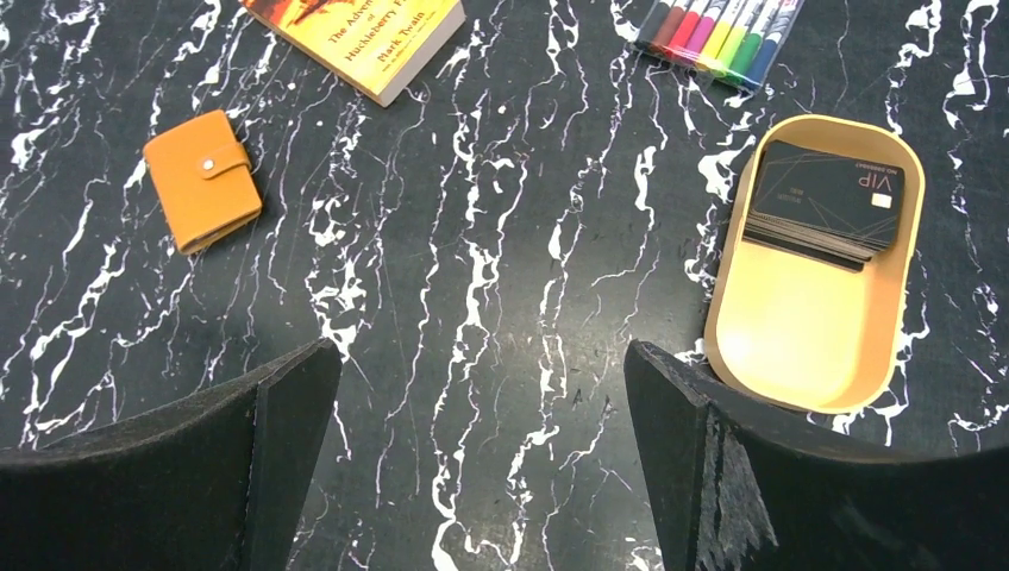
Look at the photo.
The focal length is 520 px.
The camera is 36.8 cm above the table.
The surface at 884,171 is 3.5 cm above the table.
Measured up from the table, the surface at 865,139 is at 3.8 cm.
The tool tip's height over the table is 22.1 cm.
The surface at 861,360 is 1.6 cm above the table.
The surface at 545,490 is 0.0 cm above the table.
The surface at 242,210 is 1.6 cm above the table.
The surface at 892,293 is 3.0 cm above the table.
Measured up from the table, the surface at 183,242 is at 1.8 cm.
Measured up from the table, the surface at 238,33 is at 0.0 cm.
